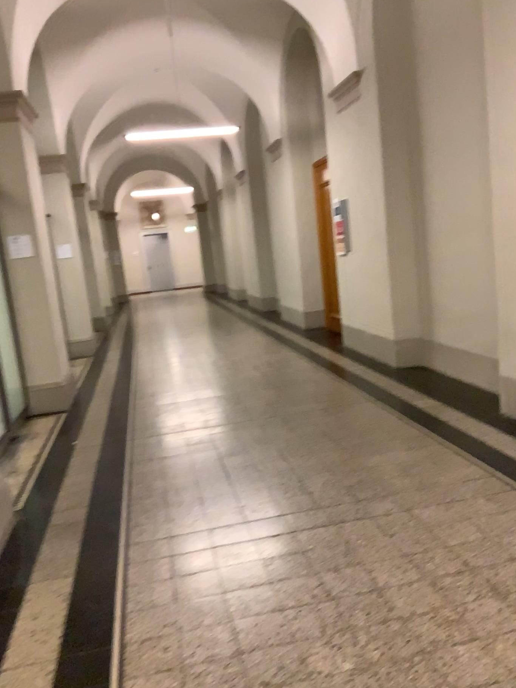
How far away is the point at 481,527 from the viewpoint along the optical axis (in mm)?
2831

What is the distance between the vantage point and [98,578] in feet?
8.93

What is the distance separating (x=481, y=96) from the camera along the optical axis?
4489mm

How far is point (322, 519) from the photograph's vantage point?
3.10 metres

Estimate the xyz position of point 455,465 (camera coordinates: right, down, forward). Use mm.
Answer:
(1170, 718, 3587)

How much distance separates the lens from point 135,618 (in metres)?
2.40

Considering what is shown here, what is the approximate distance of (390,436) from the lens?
4193mm

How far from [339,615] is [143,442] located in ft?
8.49

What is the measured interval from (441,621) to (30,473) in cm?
290

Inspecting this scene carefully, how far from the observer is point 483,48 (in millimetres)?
4190

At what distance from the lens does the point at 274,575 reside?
261 cm

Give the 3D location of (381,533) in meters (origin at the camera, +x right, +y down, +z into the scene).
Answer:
(0.59, 0.90, 2.88)

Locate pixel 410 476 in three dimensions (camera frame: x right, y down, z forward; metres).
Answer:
(0.88, 0.76, 3.49)

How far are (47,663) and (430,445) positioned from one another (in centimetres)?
263

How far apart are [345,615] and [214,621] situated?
1.63ft

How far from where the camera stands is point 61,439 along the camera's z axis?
484cm

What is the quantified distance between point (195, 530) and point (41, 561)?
29.4 inches

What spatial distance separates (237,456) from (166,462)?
484mm
